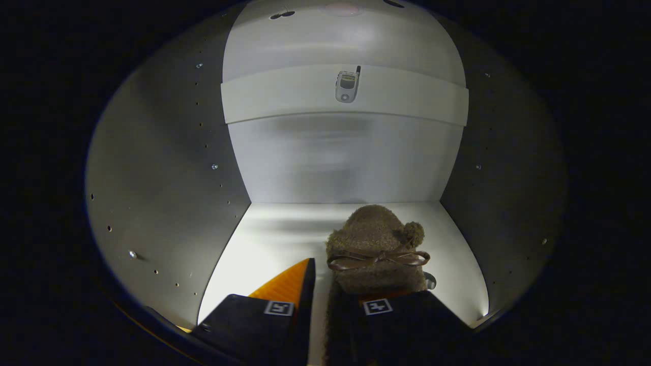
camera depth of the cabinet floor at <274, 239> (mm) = 198
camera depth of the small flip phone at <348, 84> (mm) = 149
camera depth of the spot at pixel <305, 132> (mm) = 188
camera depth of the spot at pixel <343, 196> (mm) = 251
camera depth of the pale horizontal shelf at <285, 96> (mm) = 158
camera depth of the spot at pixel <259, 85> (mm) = 146
